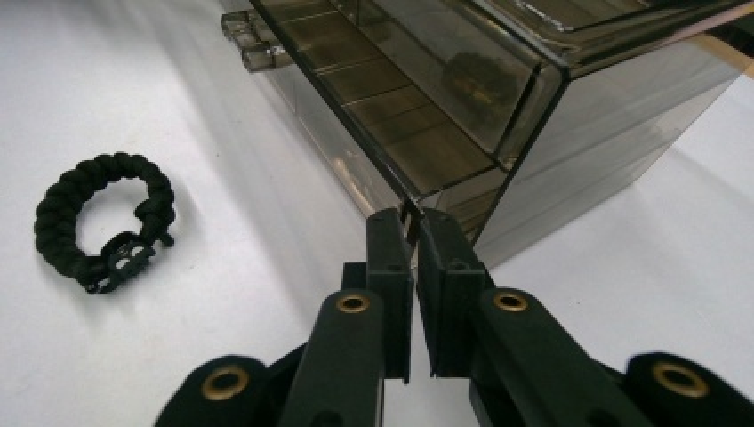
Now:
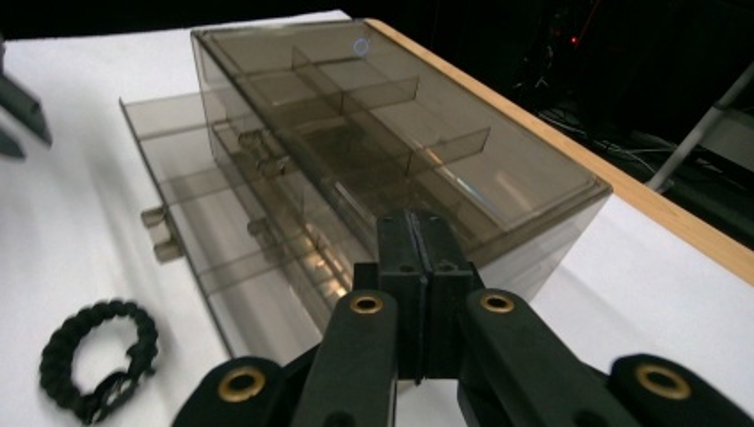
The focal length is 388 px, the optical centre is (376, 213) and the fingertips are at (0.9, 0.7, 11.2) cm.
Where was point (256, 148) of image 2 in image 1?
out of view
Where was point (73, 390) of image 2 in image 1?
[76, 254]
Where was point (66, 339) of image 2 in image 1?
[65, 198]
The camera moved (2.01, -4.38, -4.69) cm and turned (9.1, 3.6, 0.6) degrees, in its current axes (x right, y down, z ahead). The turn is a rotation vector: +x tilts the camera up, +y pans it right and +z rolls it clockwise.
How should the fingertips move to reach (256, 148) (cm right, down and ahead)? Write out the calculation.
In image 1: out of view, so can't triangulate
Estimated depth ≈ 20.6 cm
Right of the camera = (x - centre x) * depth / focal length = (256 - 376) * 20.6 / 388 = -6.4 cm
Down from the camera = (y - centre y) * depth / focal length = (148 - 213) * 20.6 / 388 = -3.5 cm
From the fingertips = (right, down, depth) - fingertips = (-6.4, -3.5, 20.6) - (0.9, 0.7, 11.2) = (-7.3, -4.2, 9.4) cm
Between the fingers? no
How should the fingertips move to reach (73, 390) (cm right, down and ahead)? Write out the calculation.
In image 1: (76, 254)
Lens distortion: small
Without the rotation = (76, 254) rotated by (-9.1, -3.6, -0.6) degrees = (25, 326)
Disparity in y = 326 - 390 = -64 px
Pixels from centre = 326 - 213 = 113 px
Depth = (focal length * move down - pixels from centre * move ahead) / disparity = (388 * (-4.38) - 113 * (-4.69)) / (-64) = (-1699.44 - (-529.97)) / (-64) = -1169.47 / (-64) = 18.3 cm
Right of the camera ≈ -14.4 cm
Down from the camera ≈ 8.5 cm
From the fingertips = (right, down, depth) - fingertips = (-14.4, 8.5, 18.3) - (0.9, 0.7, 11.2) = (-15.3, 7.8, 7.1) cm
Between the fingers? no
